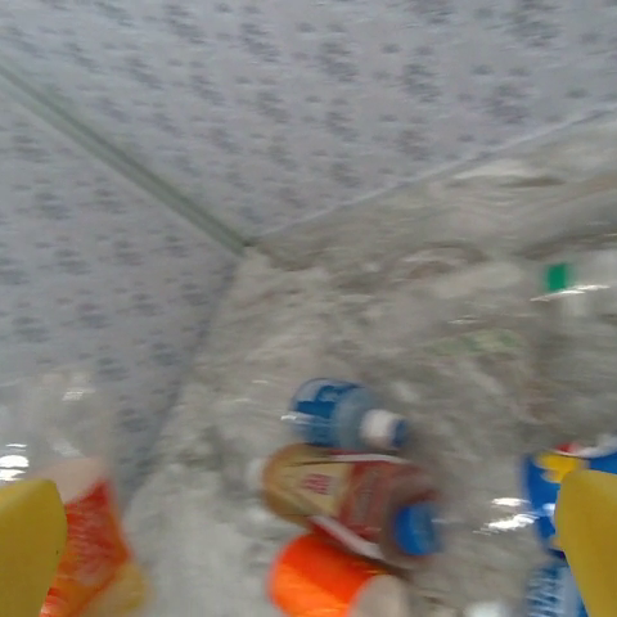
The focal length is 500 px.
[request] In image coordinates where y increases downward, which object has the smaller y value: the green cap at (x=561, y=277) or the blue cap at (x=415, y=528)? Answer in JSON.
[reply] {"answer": "the green cap"}
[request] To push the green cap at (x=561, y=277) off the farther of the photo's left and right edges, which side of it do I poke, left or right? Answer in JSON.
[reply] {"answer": "right"}
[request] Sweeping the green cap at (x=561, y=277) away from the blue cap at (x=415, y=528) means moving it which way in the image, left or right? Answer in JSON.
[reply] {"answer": "right"}
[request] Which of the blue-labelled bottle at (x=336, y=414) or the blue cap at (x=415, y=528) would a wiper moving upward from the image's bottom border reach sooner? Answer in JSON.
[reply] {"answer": "the blue cap"}
